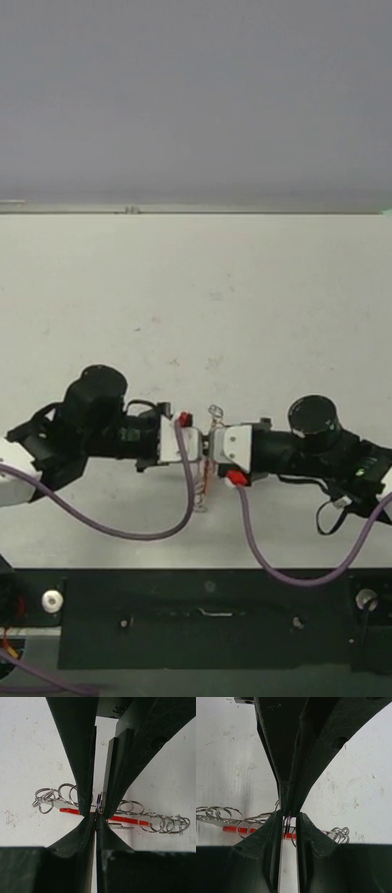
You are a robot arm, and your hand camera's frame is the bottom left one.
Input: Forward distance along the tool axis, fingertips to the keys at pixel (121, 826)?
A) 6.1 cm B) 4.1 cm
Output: B) 4.1 cm
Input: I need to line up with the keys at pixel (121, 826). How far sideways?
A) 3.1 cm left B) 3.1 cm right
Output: B) 3.1 cm right
